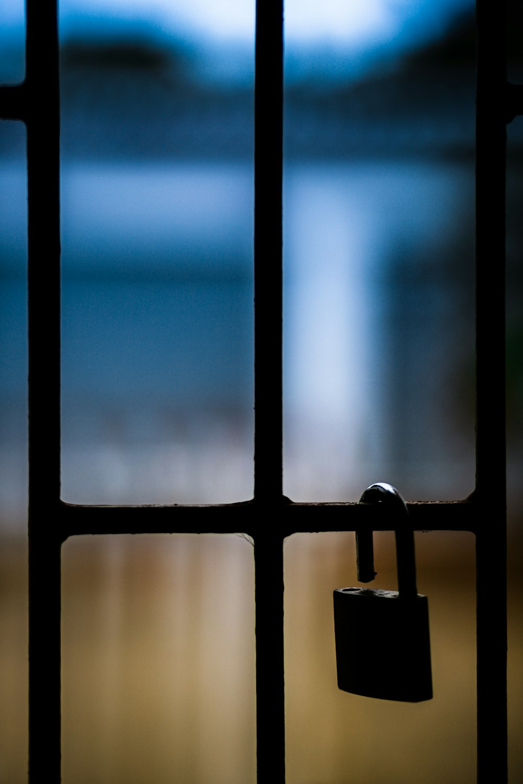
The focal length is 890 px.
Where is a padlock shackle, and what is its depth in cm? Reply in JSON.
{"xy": [400, 539], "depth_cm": 34.9}
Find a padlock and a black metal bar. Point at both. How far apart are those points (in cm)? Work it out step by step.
Padlock: at (384, 624), depth ≈ 34.6 cm
Black metal bar: at (252, 514), depth ≈ 39.5 cm
Difference in the image plane ≈ 6.4 cm
Depth difference = 39.5 - 34.6 = 4.9 cm
Straight-line distance = √(difference in the image plane² + depth difference²) = √(6.4² + 4.9²) = 8.1 cm
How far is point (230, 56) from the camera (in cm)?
41.6
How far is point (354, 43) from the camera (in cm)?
42.1
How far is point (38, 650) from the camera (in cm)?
38.5
